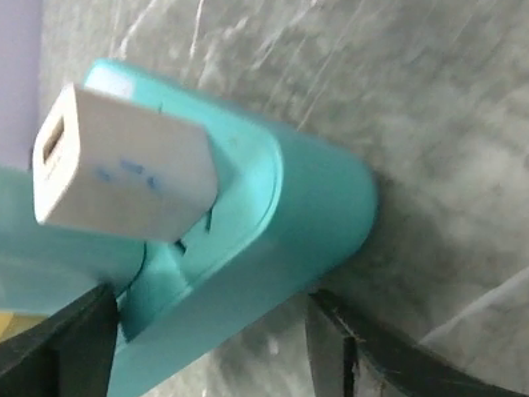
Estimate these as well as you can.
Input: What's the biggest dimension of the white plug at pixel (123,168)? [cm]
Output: 4.3
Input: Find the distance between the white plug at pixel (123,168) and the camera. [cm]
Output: 10.8
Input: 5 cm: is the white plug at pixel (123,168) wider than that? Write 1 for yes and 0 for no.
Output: 0
